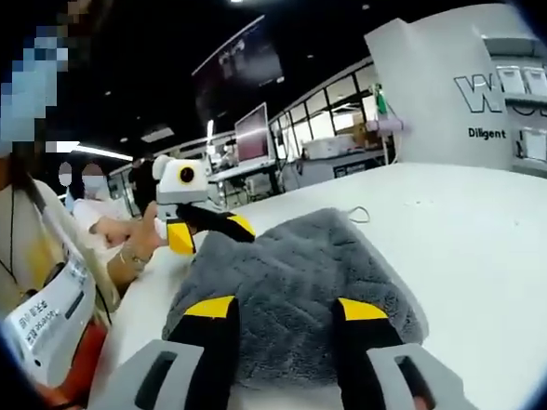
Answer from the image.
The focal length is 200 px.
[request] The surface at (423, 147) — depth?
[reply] approximately 75.9 inches
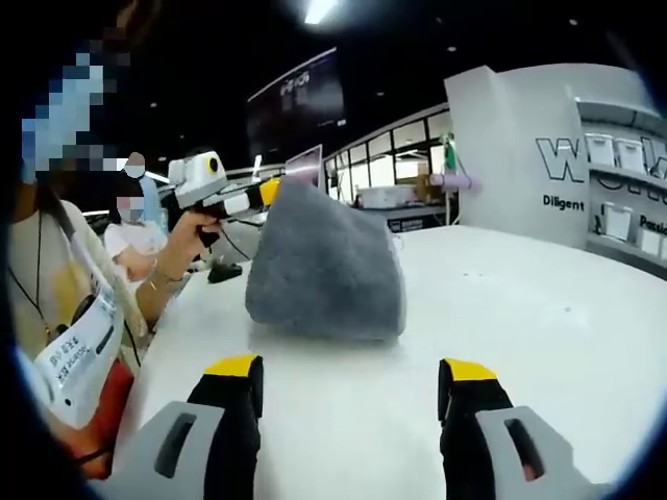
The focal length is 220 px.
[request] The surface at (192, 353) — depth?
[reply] approximately 8.9 inches
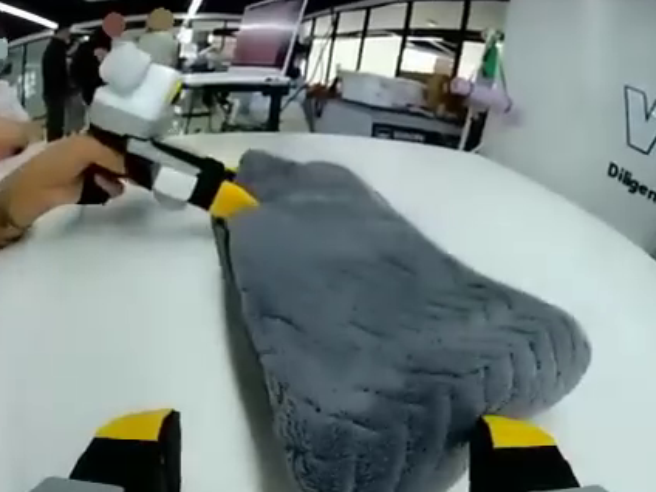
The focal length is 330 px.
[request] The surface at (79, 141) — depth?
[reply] approximately 7.8 inches
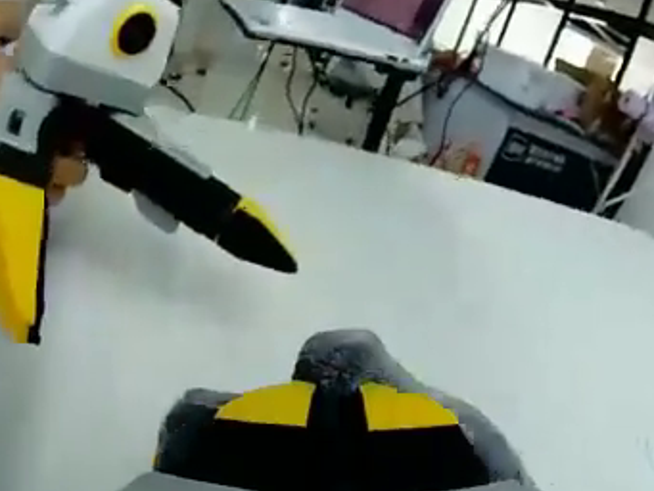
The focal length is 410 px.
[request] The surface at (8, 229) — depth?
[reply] approximately 3.8 inches
